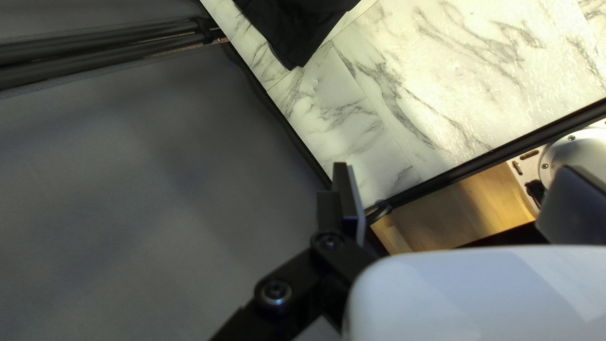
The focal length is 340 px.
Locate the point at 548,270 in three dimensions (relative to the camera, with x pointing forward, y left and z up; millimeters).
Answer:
(77, -54, -20)

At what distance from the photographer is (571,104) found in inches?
20.35

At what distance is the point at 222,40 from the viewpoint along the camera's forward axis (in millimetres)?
653

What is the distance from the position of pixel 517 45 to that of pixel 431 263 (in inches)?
21.88

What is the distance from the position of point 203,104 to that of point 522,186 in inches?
21.97

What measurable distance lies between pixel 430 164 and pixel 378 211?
0.134 meters

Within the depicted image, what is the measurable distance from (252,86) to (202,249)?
1.162 ft

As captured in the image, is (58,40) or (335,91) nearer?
(58,40)

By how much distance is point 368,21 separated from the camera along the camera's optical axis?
1.828 ft

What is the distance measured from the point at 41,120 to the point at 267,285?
1.339ft

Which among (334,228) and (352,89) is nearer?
(334,228)

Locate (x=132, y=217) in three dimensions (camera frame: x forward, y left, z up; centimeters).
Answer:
(39.8, 19.8, -4.2)

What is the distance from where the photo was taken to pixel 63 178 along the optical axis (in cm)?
36.7

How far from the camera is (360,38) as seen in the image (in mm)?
572

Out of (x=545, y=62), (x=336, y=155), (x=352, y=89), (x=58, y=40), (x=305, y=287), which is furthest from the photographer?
(x=336, y=155)

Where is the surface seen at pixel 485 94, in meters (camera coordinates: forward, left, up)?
(0.550, -0.286, 0.135)

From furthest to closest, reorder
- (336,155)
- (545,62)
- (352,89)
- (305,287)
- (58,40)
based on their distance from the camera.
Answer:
(336,155), (352,89), (545,62), (58,40), (305,287)

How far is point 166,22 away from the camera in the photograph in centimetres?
56.5

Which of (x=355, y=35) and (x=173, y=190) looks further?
(x=355, y=35)

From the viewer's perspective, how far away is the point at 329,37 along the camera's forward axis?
58.7cm

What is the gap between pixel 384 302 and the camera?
7.2cm

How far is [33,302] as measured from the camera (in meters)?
0.302

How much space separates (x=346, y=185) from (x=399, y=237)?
2.099 feet
